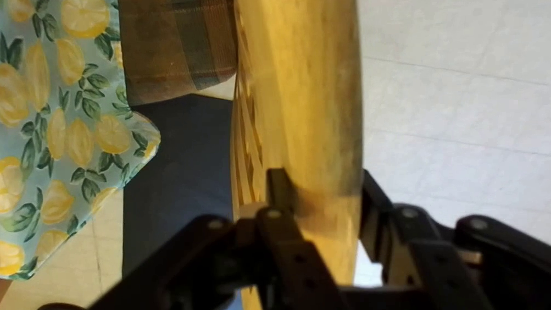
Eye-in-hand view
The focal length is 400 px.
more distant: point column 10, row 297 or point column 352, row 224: Point column 10, row 297.
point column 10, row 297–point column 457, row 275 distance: 238.6cm.
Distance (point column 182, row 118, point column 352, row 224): 119.0cm.
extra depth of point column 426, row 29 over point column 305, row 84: 98.6cm.
